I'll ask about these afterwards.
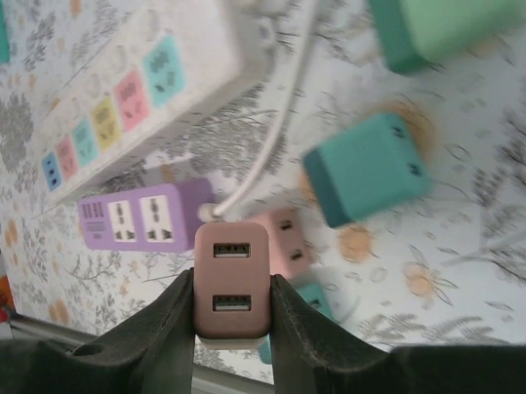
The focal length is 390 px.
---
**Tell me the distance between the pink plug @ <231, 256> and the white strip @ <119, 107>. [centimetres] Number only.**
19.9

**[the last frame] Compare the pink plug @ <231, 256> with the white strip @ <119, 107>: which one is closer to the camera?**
pink plug

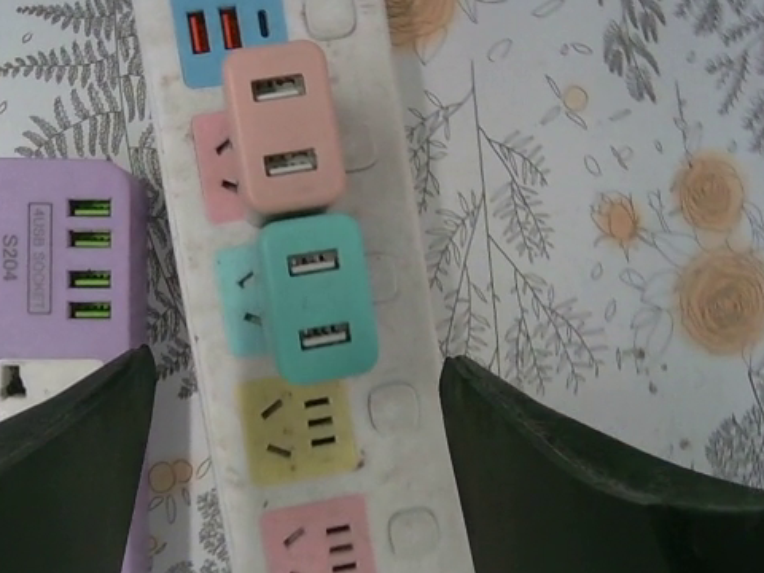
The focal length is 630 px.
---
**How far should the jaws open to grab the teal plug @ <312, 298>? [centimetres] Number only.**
2.7

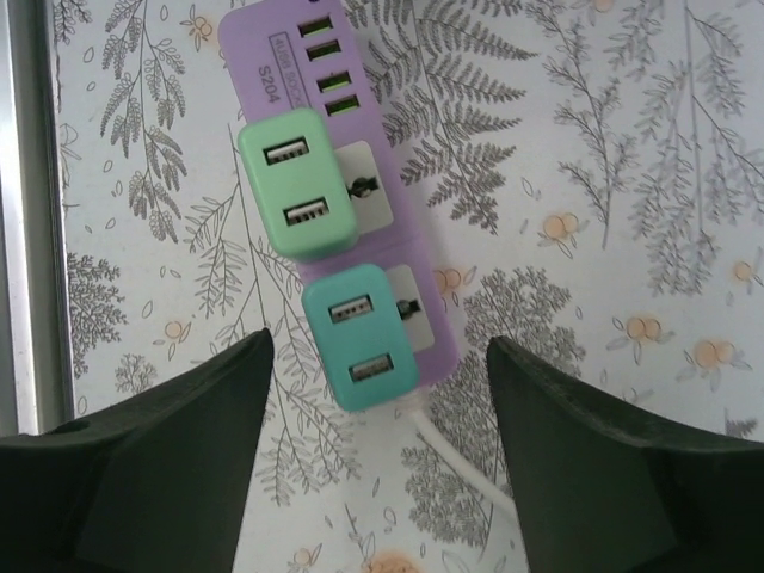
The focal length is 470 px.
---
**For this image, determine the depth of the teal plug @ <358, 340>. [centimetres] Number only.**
14.1

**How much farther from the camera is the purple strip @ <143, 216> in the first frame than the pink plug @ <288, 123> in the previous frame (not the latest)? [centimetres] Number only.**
14.0

